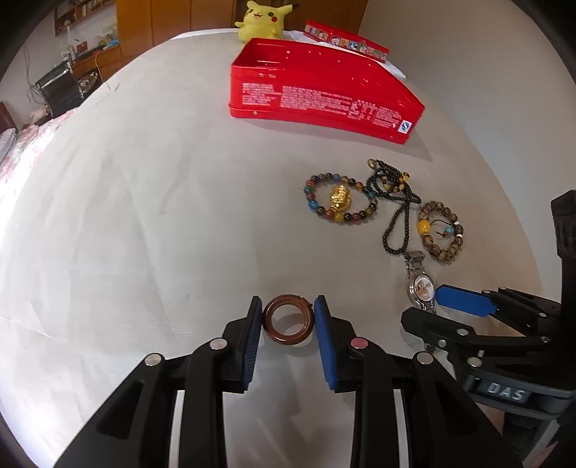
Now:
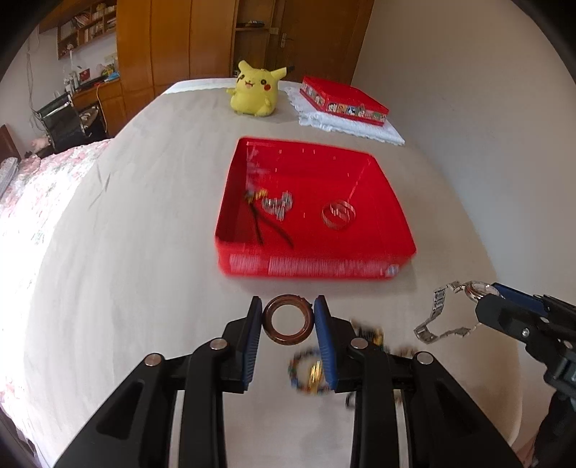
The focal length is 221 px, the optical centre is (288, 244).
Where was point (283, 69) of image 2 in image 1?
[289, 6]
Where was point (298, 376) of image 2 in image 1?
[320, 202]
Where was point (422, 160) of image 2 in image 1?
[423, 92]
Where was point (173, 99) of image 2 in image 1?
[178, 40]
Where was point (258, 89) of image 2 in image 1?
[266, 20]
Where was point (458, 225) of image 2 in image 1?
[464, 141]
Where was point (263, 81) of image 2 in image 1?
[270, 14]
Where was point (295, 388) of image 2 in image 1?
[317, 215]
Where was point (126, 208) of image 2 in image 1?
[134, 95]
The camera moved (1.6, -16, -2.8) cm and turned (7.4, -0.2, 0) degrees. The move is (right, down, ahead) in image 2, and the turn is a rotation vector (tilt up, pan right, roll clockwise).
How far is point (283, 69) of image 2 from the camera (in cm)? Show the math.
In image 1: (289, 6)
Lens distortion: too large to triangulate
Estimated depth ≈ 43.9 cm
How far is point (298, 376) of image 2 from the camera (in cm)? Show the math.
In image 1: (320, 202)
Lens distortion: too large to triangulate
Estimated depth ≈ 21.6 cm
